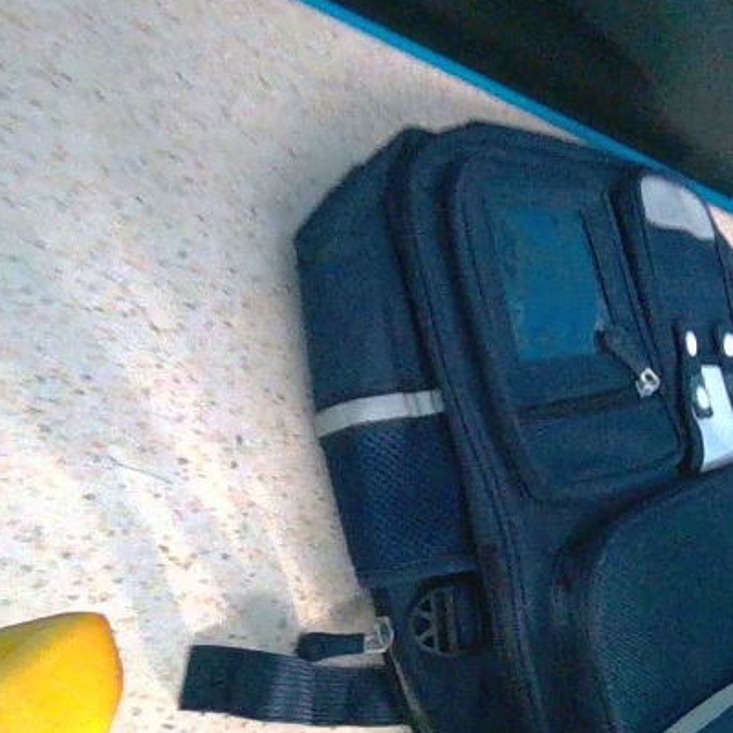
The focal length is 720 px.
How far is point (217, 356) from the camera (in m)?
0.329
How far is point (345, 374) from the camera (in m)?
0.314
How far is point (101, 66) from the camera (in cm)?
33.5
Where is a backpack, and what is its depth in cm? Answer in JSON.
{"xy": [568, 448], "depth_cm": 33.0}
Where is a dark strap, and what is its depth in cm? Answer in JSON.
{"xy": [261, 686], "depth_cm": 27.0}
